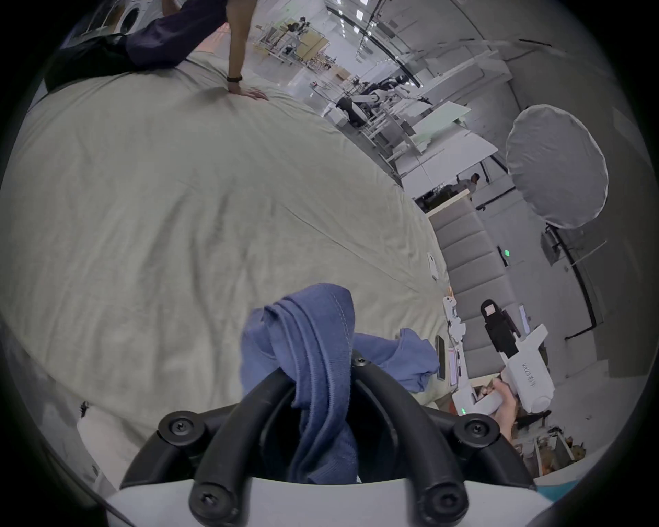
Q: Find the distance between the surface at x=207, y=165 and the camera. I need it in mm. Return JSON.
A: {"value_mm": 268}
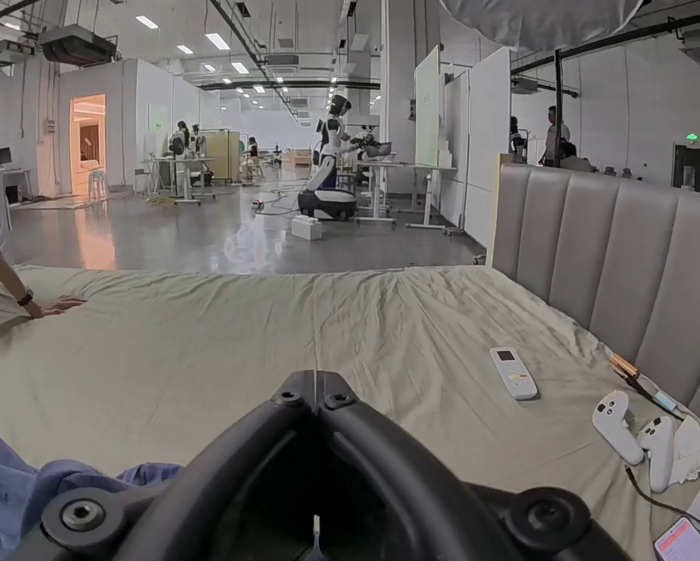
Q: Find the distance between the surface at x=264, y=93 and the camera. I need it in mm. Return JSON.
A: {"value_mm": 6163}
